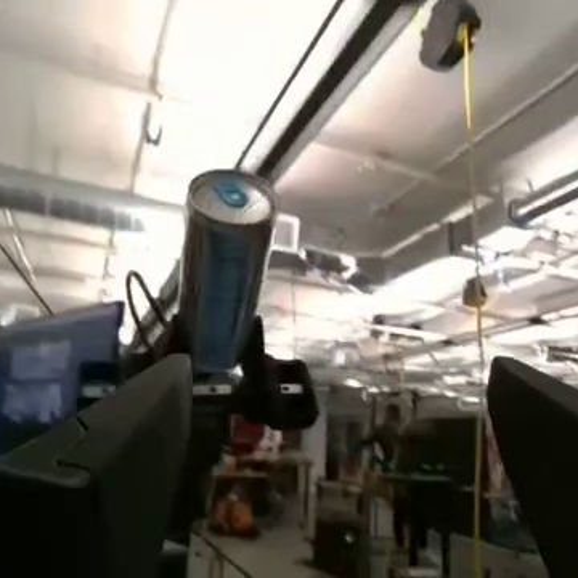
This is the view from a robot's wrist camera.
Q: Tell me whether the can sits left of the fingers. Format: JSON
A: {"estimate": true}
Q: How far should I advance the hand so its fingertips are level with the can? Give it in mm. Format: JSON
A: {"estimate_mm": 201}
